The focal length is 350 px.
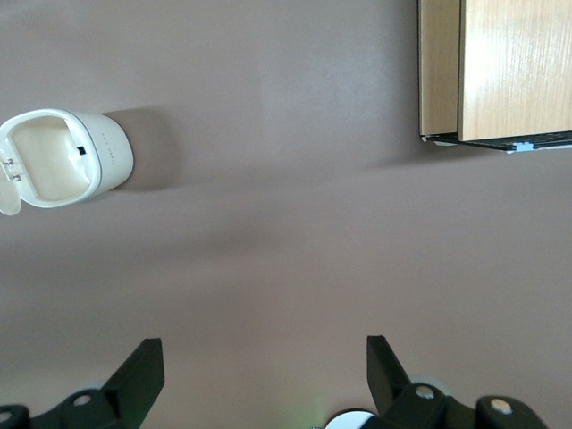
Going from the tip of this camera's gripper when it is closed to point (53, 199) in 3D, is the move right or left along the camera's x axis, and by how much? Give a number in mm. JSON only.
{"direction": "left", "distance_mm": 334}

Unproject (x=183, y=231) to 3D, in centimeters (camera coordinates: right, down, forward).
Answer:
(-19.5, 2.9, 63.0)

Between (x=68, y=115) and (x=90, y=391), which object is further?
(x=68, y=115)

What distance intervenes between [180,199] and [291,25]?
0.34 meters

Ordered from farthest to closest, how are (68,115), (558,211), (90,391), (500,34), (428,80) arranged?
1. (558,211)
2. (428,80)
3. (68,115)
4. (500,34)
5. (90,391)

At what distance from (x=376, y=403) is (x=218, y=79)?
54.7 centimetres

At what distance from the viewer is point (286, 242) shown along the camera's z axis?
2.072 feet

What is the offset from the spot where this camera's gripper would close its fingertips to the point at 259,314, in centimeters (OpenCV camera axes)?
(-4.9, 13.9, 51.4)

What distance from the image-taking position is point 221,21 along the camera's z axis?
541 millimetres

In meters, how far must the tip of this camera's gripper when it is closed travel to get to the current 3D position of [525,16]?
0.46

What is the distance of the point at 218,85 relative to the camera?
1.855 feet

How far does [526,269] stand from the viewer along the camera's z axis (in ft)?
2.08

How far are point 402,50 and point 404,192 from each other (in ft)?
0.76

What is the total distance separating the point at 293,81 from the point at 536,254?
1.764 feet

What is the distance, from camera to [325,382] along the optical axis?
2.314 feet

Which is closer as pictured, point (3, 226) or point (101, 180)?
point (101, 180)

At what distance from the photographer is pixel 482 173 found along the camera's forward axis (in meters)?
0.59

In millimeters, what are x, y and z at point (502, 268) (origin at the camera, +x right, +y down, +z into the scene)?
(396, 99, 636)

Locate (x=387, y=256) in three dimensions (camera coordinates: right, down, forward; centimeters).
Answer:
(17.9, 7.7, 63.5)

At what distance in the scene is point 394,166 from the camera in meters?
0.59

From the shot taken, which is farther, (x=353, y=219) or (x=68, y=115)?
(x=353, y=219)

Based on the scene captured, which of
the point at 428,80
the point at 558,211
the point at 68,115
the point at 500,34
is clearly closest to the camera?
the point at 500,34

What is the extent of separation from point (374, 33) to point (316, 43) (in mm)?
91

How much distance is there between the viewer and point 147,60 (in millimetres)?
557

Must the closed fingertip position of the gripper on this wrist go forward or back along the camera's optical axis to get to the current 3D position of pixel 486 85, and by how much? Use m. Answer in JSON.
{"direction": "forward", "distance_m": 0.256}

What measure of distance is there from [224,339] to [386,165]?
455 mm

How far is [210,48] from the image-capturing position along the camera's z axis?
1.808ft
